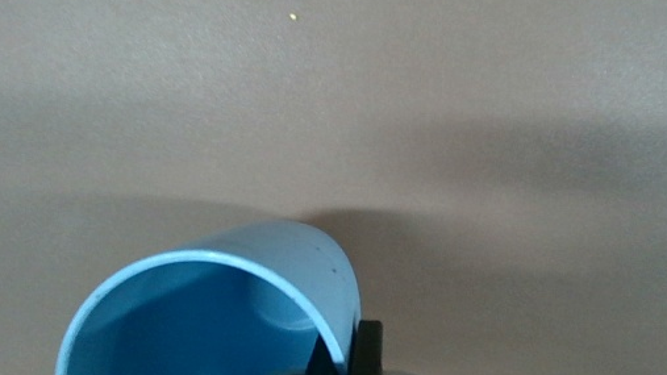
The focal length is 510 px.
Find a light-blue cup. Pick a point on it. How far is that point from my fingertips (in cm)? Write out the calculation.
Where the fingertips would meet: at (351, 370), depth: about 16.4 cm
Light-blue cup: at (230, 309), depth: about 21.6 cm
Ahead = object depth - fingertip depth = 21.6 - 16.4 = 5.2 cm
Right of the fingertips: about -5.4 cm
Down from the fingertips: about -0.6 cm
Straight-line distance = sqrt(ahead^2 + right^2 + down^2) = sqrt(5.2^2 + (-5.4)^2 + (-0.6)^2) = 7.5 cm
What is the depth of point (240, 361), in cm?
20.5
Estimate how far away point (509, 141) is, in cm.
23.4
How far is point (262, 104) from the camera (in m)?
0.233
